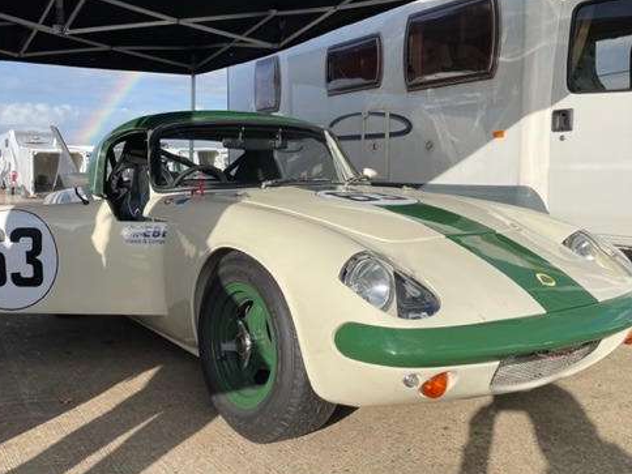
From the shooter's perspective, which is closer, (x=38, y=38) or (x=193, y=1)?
(x=193, y=1)

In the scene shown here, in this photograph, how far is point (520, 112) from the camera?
18.9 ft

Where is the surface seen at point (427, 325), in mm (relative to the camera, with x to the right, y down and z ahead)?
(410, 327, 2325)

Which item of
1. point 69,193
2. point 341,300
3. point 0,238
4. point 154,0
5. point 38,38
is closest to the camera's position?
point 341,300

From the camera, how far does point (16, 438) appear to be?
2827mm

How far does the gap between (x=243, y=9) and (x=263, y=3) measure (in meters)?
0.27

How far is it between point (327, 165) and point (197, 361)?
5.42 ft

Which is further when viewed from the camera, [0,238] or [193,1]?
[193,1]

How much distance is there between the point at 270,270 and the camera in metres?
2.58

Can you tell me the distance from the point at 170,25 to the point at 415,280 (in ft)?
18.9

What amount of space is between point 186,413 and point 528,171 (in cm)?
400

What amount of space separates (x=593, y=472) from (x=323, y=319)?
4.25 feet

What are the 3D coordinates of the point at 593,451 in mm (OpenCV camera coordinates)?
(1203, 929, 2804)

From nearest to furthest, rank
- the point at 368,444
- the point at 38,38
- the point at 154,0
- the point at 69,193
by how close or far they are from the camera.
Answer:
the point at 368,444, the point at 69,193, the point at 154,0, the point at 38,38

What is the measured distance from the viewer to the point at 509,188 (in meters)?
5.90

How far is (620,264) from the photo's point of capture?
125 inches

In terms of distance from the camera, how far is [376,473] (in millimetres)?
2587

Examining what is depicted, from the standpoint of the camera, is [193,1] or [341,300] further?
[193,1]

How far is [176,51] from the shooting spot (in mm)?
8797

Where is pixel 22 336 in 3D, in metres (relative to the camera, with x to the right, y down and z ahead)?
(-2.21, 0.75, 4.57)

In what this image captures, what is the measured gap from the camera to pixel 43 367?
3.84m

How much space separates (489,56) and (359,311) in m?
4.39

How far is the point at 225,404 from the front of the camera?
9.54 feet
